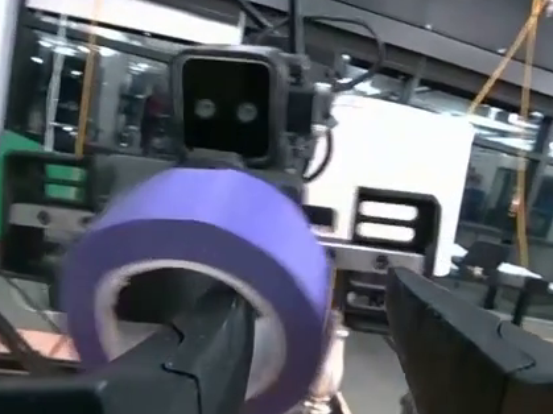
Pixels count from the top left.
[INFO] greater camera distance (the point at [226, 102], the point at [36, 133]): the point at [36, 133]
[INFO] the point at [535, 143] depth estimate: 3.99 meters
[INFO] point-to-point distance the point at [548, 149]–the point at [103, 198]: 4.73 meters
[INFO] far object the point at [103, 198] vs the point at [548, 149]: the point at [548, 149]
